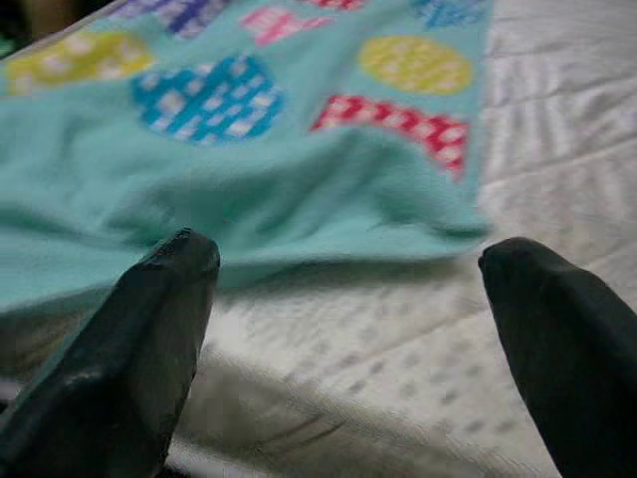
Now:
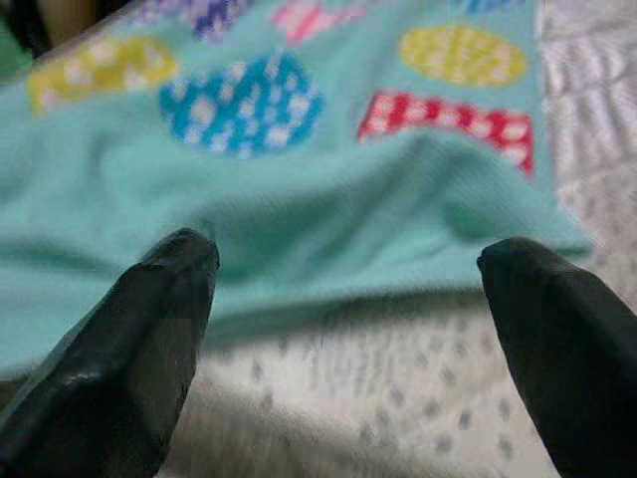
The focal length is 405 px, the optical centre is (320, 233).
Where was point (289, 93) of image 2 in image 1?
[253, 90]
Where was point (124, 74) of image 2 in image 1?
[100, 65]
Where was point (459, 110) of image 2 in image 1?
[405, 113]
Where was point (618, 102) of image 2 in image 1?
[548, 115]
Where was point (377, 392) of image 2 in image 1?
[306, 344]
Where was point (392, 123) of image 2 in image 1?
[343, 122]
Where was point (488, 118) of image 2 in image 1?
[430, 122]
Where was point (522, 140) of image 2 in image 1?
[457, 143]
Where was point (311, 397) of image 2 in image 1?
[248, 346]
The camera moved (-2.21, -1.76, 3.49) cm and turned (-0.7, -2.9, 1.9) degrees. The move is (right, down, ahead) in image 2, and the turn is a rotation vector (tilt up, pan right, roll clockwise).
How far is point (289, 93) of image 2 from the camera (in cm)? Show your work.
Same point in image 1: (253, 90)
Lens distortion: small
With the camera's turn undone = (253, 90) rotated by (0.7, 2.9, -1.9) degrees = (269, 87)
Parallax in x = 269 - 289 = -20 px
Pixels from centre = 269 - 320 = -51 px
Depth = (focal length · move right - pixels from centre · move ahead) / parallax = (405 · (-2.21) - (-51) · 3.49) / (-20) = (-895.05 - (-177.99)) / (-20) = -717.06 / (-20) = 35.9 cm
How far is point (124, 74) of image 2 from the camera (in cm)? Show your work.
Same point in image 1: (100, 65)
Lens distortion: small
With the camera's turn undone = (100, 65) rotated by (0.7, 2.9, -1.9) degrees = (120, 71)
Parallax in x = 120 - 124 = -4 px, too small to triangulate
Depth by eye ≈ 34.8 cm
